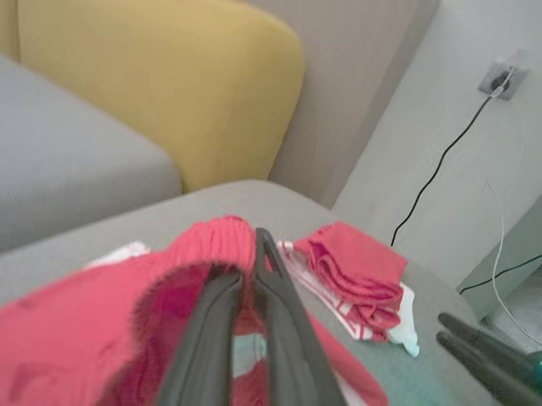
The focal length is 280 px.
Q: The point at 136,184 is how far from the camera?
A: 53.7 centimeters
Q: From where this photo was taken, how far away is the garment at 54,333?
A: 19.2 centimeters
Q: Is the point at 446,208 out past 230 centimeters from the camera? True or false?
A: false
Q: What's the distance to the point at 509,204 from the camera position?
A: 83.5 centimeters
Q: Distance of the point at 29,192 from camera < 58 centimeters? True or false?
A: true
